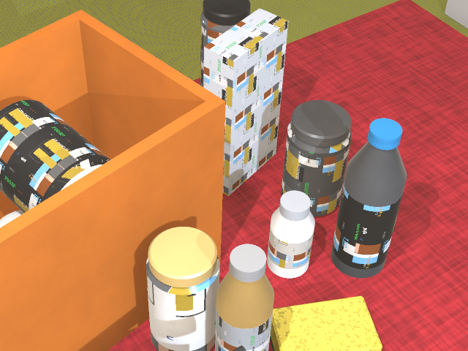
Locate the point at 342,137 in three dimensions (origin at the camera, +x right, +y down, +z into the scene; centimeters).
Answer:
(11.2, -4.0, 82.6)

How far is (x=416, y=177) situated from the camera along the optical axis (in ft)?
3.131

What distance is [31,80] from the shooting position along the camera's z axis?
2.541 feet

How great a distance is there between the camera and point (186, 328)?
2.359 feet

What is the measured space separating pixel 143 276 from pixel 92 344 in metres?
0.078

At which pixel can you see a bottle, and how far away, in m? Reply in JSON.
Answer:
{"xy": [370, 202], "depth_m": 0.763}

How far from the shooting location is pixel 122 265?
709mm

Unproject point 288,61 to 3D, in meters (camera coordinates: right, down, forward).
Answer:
(0.076, -0.159, 1.114)

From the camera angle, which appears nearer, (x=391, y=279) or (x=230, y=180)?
(x=391, y=279)

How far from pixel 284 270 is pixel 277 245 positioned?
0.115ft

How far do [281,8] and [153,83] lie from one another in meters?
1.950

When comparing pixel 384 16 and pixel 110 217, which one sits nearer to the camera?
pixel 110 217

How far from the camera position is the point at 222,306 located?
67.3 cm

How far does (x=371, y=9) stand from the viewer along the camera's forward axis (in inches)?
103.73

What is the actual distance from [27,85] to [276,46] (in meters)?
0.261

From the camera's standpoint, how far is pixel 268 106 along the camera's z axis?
2.946 feet

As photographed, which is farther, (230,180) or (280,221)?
(230,180)

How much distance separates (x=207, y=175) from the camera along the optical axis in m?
0.737
